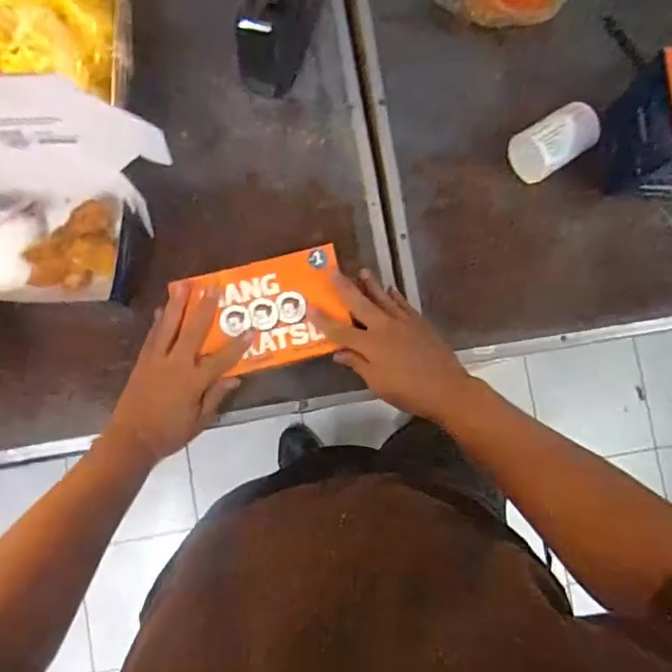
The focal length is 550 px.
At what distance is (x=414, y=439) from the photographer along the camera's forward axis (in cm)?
84.2

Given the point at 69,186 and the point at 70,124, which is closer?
the point at 70,124

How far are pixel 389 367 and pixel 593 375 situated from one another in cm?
114.8

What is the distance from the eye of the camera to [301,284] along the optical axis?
568 mm

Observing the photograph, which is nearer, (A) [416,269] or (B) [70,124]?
(B) [70,124]

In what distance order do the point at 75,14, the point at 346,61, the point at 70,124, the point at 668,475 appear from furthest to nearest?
the point at 668,475 > the point at 346,61 > the point at 75,14 > the point at 70,124

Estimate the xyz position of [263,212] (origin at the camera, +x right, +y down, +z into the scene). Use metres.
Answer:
(-0.086, -0.143, 0.649)

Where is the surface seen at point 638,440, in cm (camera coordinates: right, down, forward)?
(78.6, 27.3, 144.5)

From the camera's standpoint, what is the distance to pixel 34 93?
0.502 metres

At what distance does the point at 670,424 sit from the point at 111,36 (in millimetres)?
1463

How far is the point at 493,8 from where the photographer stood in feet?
2.083

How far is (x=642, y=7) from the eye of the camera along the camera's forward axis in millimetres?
714

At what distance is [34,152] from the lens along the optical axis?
559mm

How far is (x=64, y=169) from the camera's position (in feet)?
1.907

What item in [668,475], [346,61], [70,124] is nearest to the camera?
[70,124]

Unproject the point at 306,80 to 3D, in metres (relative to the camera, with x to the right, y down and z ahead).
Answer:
(-0.035, -0.296, 0.657)

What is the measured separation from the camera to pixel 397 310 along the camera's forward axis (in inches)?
22.13

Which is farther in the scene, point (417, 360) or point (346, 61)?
point (346, 61)

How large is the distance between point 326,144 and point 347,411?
778mm

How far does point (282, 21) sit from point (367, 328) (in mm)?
381

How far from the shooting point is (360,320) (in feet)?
1.854

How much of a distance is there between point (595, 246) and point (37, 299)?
0.648m

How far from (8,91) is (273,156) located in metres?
0.266
